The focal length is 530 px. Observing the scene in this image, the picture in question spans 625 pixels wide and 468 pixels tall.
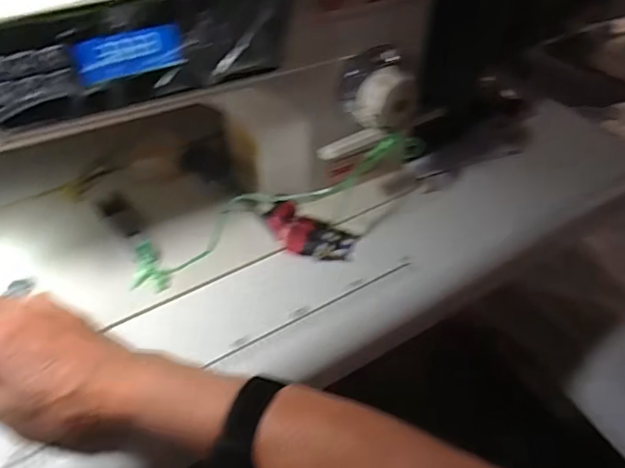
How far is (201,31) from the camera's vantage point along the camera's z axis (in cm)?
32.0

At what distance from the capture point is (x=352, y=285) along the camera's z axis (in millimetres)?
411

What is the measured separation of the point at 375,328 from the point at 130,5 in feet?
0.88

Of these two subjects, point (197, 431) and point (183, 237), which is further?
point (183, 237)

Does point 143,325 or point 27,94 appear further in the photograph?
point 143,325

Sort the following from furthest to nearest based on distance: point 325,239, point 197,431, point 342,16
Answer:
point 325,239, point 342,16, point 197,431

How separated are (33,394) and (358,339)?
0.21 metres

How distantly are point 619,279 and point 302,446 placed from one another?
0.51m

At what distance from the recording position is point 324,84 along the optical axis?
399mm

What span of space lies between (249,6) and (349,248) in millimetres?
201

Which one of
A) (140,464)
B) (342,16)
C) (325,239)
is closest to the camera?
(140,464)

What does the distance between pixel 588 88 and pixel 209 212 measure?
3.977ft

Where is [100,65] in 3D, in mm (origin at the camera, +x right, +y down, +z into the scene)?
(-122, -97, 304)

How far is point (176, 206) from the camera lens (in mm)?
471

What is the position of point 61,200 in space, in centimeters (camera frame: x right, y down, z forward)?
(-22.4, -3.0, 47.0)

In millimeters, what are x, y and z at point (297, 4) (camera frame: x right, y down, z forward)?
(-10, -151, 346)

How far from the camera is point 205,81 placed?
1.114 ft

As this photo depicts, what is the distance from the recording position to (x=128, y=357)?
319 mm

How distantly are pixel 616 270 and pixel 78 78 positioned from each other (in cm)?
60.9

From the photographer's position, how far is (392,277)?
0.42 meters

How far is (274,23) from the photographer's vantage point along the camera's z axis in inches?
13.54

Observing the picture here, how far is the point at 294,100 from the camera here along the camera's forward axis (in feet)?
1.32

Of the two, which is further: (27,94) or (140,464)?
(140,464)
